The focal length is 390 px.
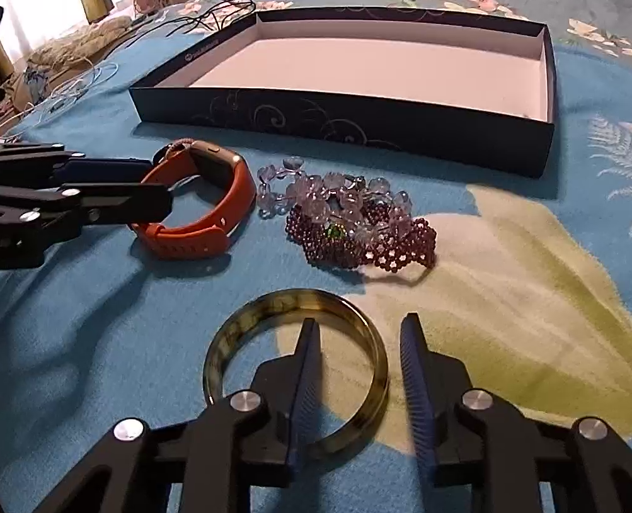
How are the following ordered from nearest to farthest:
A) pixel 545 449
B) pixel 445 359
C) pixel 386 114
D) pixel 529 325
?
pixel 545 449 < pixel 445 359 < pixel 529 325 < pixel 386 114

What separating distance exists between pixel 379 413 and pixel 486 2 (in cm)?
83.5

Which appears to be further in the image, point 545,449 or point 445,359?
point 445,359

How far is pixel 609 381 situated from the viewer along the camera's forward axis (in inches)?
3.86

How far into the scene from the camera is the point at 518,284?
13.2 cm

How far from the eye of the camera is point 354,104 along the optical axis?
18.7cm

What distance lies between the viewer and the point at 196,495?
5.5 cm

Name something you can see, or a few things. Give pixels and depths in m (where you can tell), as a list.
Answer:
- bangle (379, 371)
- open box (355, 113): 0.192 m

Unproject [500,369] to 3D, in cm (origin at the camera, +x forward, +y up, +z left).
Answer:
(11.4, -3.8, -6.0)

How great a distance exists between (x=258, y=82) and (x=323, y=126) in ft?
0.385

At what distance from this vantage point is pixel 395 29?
306 millimetres

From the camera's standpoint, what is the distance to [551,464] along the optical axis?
5.9 cm

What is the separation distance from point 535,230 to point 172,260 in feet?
0.539

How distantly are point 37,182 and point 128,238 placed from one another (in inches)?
2.51

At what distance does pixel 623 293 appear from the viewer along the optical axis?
0.382 ft

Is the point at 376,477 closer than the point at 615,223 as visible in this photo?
Yes

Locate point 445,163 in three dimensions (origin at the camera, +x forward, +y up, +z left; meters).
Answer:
(0.186, 0.047, -0.065)

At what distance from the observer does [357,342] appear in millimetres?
132
